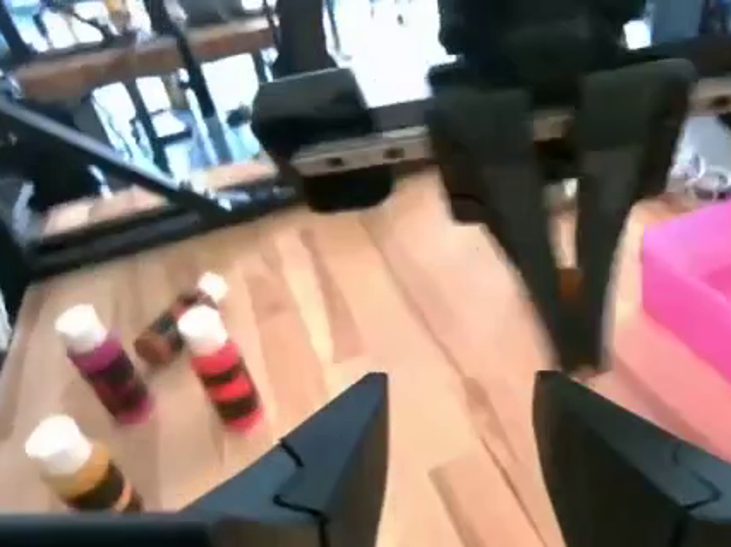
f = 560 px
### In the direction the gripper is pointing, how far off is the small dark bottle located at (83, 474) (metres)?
0.167 metres

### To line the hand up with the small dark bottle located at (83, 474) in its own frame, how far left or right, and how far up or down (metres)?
left: 0.205 metres, then down: 0.148 metres

